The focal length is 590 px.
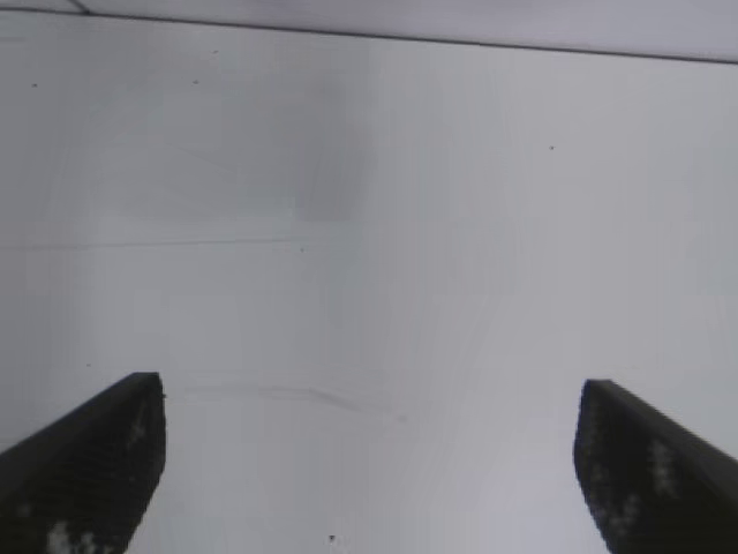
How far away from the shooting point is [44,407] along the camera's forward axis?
273 millimetres

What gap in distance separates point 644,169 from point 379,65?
0.133 metres

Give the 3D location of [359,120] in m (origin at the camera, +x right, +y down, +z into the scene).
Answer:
(-0.006, -0.067, 0.276)

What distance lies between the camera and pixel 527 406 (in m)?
0.280

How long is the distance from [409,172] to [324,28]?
0.254 feet

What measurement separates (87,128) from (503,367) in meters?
0.221

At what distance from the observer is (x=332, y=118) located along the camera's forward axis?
0.275 m

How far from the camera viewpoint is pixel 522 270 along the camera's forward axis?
0.915 ft

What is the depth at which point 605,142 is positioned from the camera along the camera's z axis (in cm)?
28.0

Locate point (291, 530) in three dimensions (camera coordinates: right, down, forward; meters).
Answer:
(-0.038, 0.124, 0.277)

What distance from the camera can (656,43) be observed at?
0.272m

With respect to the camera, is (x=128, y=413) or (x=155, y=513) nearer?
(x=128, y=413)

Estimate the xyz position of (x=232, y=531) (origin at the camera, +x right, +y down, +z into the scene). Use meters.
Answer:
(-0.065, 0.124, 0.276)

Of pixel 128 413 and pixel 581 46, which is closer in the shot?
pixel 128 413

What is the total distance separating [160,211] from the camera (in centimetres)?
27.3

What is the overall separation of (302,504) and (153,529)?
6.9 centimetres

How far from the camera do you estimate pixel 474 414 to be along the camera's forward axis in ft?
0.915

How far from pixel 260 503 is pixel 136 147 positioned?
0.570 ft

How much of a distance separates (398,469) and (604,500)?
0.179 m

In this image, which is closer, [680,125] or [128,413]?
[128,413]

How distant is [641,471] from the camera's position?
0.321 feet
